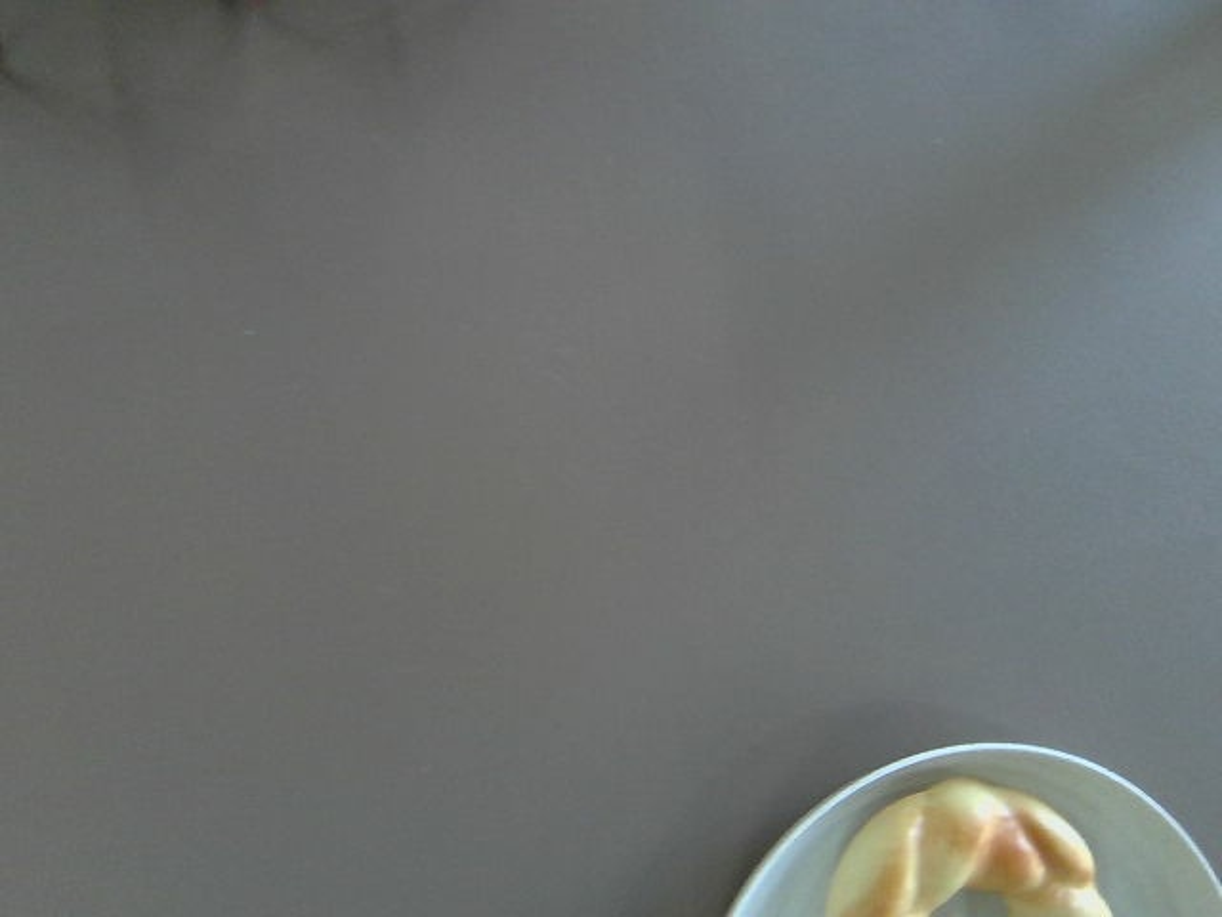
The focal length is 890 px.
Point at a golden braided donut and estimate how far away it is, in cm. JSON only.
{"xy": [974, 835], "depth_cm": 32.7}
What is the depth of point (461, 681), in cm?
33.9
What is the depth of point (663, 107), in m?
0.364
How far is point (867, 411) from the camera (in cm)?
36.2
